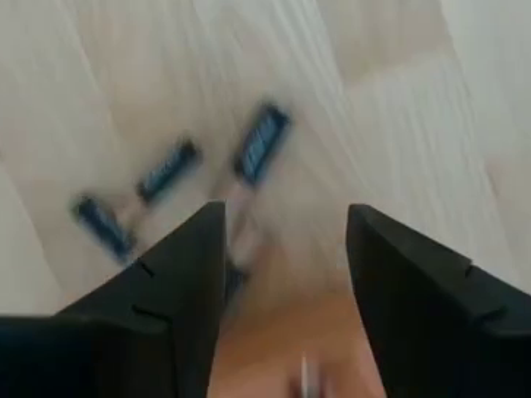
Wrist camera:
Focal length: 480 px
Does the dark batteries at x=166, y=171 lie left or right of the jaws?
left
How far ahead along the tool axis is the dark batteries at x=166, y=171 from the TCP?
about 75 millimetres
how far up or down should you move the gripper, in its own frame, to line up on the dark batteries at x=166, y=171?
down by 23 millimetres
